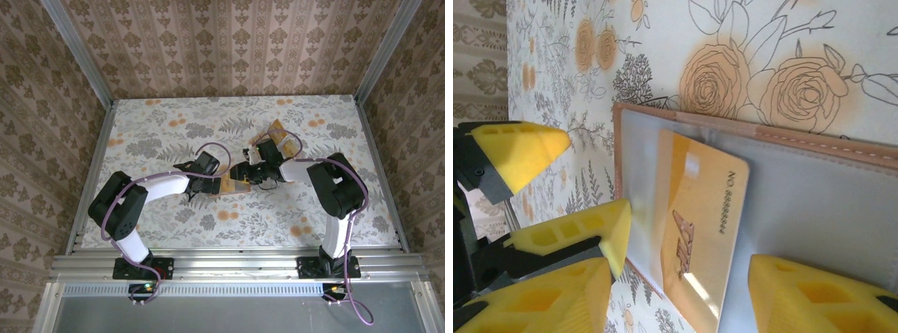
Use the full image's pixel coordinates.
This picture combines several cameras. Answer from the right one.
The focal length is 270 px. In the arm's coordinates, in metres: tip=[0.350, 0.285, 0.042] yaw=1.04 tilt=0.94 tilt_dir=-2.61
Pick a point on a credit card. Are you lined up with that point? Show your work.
Credit card: at (696, 208)
Spot straight below the gripper: (723, 253)
Offset right in the image ≈ -0.014 m
Offset up in the image ≈ 0.016 m
Image right, in the arm's axes = (cos(yaw), sin(yaw)) = (cos(1.04), sin(1.04)) = (0.506, 0.862)
Image up, in the arm's axes = (-sin(yaw), cos(yaw)) = (-0.862, 0.506)
Move = offset right * image right + offset up * image up = -0.014 * (0.506, 0.862) + 0.016 * (-0.862, 0.506) = (-0.021, -0.004) m
Goal = tip + move = (0.350, 0.285) + (-0.021, -0.004) = (0.329, 0.281) m
Distance to move = sqrt((-0.021)^2 + (-0.004)^2) = 0.021 m
Lined up (within 0.02 m)? 0.021 >= 0.02, so no
